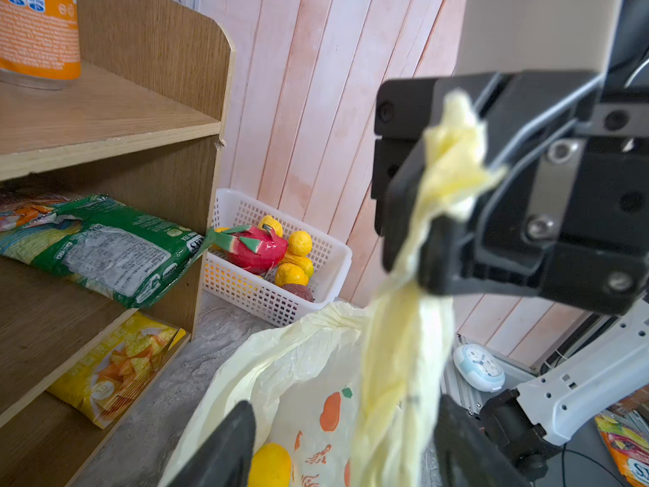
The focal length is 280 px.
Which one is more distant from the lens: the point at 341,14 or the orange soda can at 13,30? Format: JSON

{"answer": "point at 341,14"}

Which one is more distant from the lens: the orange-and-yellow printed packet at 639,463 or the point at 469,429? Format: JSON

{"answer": "orange-and-yellow printed packet at 639,463"}

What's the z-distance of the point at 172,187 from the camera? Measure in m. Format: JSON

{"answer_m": 0.349}

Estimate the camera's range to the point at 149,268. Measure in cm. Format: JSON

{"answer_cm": 27.5}

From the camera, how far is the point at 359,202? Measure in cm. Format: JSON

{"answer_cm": 64.6}

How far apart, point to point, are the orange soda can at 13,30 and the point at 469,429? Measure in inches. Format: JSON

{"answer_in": 11.9}

